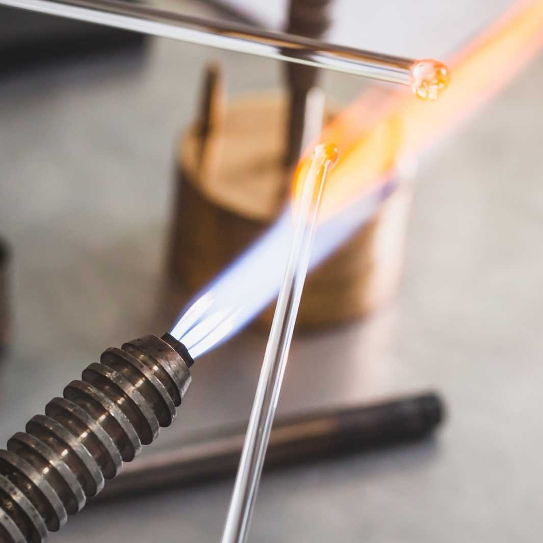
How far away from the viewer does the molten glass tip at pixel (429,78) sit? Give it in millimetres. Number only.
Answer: 321
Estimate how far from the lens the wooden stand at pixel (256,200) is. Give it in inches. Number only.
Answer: 22.7
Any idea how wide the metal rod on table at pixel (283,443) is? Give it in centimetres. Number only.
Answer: 1.8
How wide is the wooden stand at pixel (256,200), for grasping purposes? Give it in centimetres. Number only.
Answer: 10.0
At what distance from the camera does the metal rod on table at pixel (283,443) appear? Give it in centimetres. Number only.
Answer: 51.4
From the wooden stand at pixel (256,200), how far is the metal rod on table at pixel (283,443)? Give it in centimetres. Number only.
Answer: 11.5
